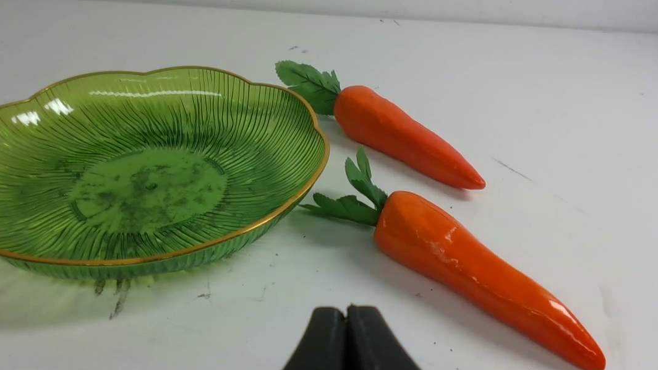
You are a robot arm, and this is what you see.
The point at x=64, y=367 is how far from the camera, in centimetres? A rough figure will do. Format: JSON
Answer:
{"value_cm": 28}
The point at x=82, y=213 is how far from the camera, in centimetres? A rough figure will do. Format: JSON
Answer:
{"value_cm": 38}
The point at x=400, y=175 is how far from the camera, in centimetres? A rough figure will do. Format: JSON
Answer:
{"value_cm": 43}
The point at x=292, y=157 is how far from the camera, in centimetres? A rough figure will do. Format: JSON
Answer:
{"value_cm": 41}
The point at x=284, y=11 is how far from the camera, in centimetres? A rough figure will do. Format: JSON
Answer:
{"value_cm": 75}
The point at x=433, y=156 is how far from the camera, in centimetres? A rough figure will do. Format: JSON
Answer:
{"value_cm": 41}
